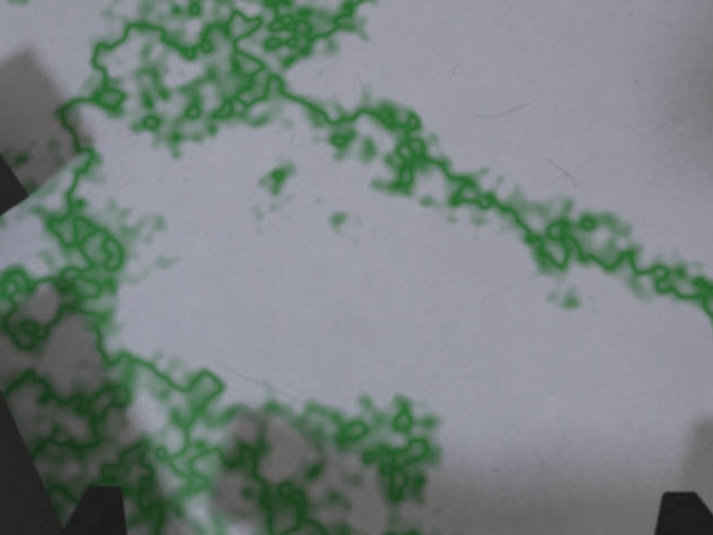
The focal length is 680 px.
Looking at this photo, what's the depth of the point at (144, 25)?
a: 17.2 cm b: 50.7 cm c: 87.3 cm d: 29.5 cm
a
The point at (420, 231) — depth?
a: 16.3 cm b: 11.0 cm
a
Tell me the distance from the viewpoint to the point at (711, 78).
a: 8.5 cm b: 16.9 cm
b
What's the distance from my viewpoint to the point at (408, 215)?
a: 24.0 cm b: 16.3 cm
b
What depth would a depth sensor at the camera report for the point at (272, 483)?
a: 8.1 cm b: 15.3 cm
b
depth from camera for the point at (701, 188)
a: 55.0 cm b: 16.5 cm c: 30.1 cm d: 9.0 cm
b
